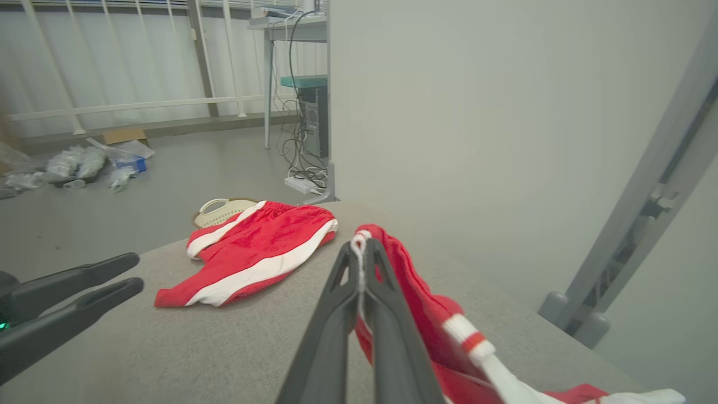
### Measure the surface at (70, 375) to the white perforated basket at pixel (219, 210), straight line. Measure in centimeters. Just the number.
80.7

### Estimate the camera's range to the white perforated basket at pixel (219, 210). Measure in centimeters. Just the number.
102.8

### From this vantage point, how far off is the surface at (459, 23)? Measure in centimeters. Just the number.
58.2

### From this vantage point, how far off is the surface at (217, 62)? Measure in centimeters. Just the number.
216.1

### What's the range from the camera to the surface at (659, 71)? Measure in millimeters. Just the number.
365

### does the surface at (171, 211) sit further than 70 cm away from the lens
Yes

